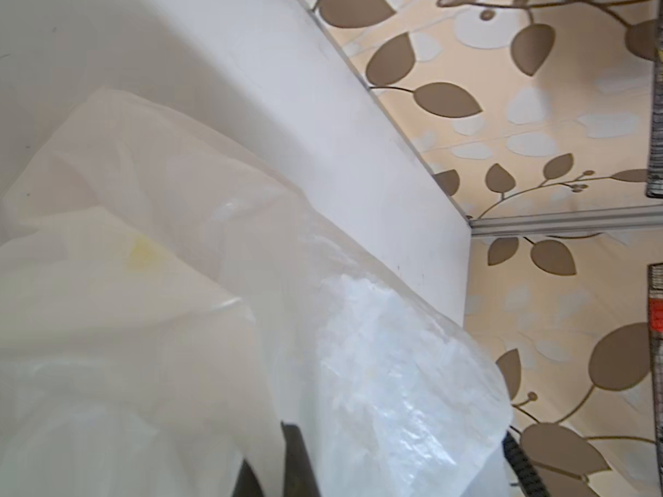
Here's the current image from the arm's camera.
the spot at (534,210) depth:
89cm
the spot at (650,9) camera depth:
46cm
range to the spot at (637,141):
65cm
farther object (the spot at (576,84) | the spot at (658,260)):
The spot at (658,260)
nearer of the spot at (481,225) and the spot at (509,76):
The spot at (509,76)
